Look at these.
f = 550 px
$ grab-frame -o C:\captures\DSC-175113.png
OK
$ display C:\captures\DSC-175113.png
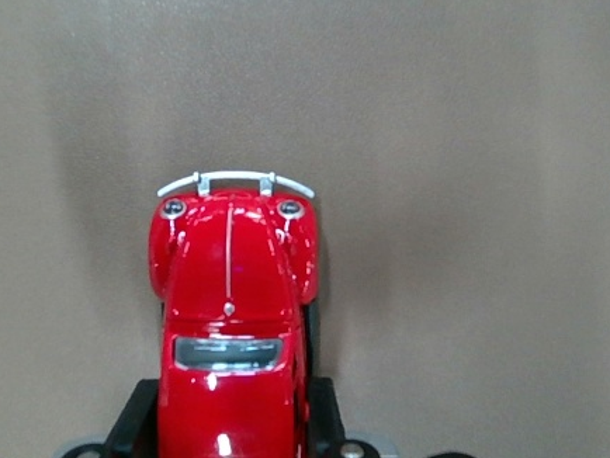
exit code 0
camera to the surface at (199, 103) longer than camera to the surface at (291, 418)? yep
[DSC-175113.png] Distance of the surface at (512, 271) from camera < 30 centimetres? yep
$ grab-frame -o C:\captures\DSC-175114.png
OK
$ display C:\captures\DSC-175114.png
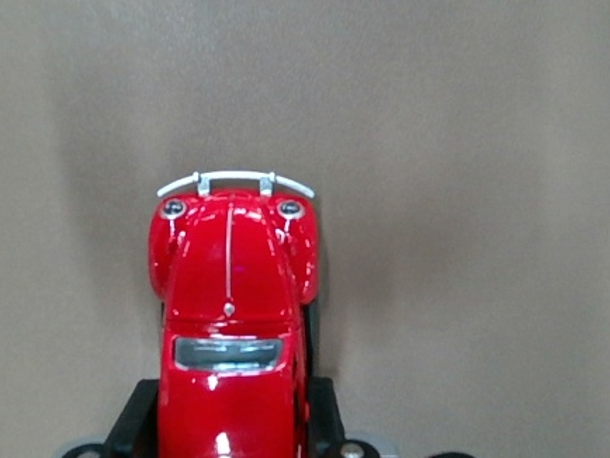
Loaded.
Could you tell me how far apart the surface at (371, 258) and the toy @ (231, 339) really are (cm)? Straight line: 5.3 centimetres.
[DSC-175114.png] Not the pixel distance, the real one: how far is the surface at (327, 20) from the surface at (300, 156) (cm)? I get 3.9 centimetres.
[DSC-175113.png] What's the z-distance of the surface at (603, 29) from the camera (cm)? That's 15.5 centimetres.
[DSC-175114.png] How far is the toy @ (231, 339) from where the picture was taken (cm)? It's 13.0 centimetres away.
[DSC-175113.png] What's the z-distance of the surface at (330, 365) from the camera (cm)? Approximately 16.9 centimetres.
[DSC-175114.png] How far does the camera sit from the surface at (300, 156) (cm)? Its depth is about 15.8 centimetres.
